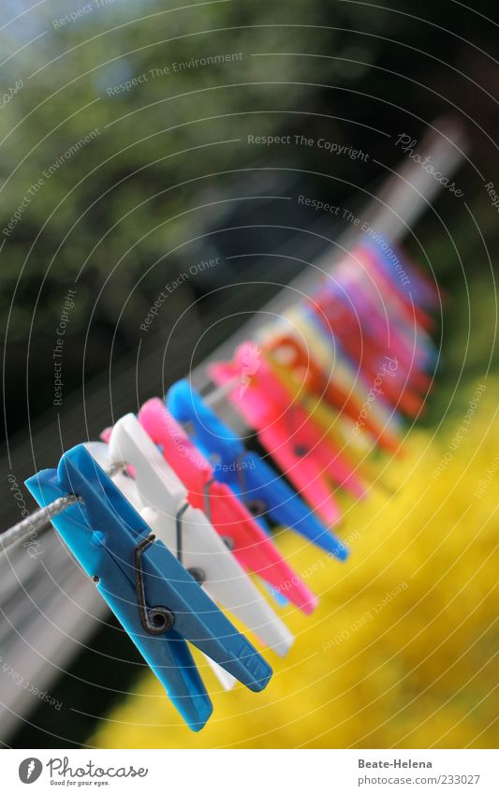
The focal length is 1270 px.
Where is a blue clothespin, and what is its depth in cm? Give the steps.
Position in the image: (147, 585)
Endpoints: (57, 470), (251, 689)
Span in pixels = sqrt((251 - 57)^2 + (689 - 470)^2) = 293 px
Physical span: about 6.9 cm
Distance = focal length * physical span / span in pixels = 1270 * 6.9 / 293 = 29.9 cm
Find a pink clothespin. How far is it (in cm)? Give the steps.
Position in the image: (223, 507)
Endpoints: (144, 404), (307, 611)
Span in pixels = sqrt((307 - 144)^2 + (611 - 404)^2) = 263 px
Physical span: about 7.3 cm
Distance = focal length * physical span / span in pixels = 1270 * 7.3 / 263 = 35.3 cm
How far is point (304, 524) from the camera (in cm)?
38.9
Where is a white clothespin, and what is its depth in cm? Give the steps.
Position in the image: (191, 534)
Endpoints: (112, 429), (283, 654)
Span in pixels = sqrt((283 - 112)^2 + (654 - 429)^2) = 283 px
Physical span: about 7.3 cm
Distance = focal length * physical span / span in pixels = 1270 * 7.3 / 283 = 32.8 cm
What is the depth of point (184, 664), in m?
0.31
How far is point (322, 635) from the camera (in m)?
0.42
